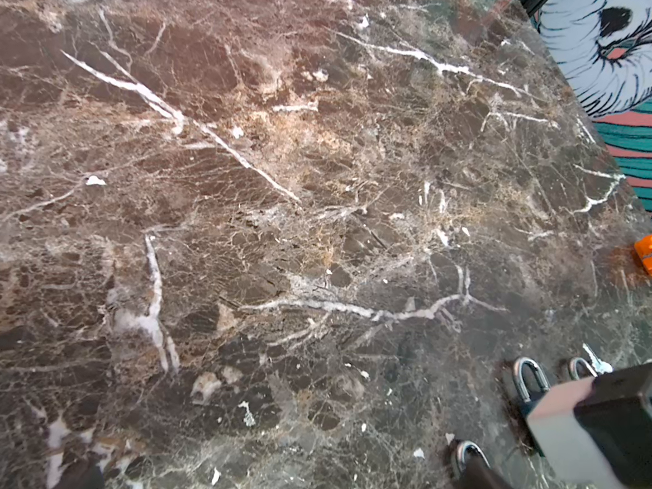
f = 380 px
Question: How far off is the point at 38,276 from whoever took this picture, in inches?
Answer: Around 6.5 inches.

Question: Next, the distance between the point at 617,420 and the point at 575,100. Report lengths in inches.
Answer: Around 22.1 inches.

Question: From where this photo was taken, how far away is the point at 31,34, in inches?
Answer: Around 8.3 inches.

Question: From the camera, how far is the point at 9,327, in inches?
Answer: Around 5.9 inches.

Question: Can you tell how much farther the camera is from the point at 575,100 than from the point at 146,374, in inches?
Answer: Around 16.5 inches.

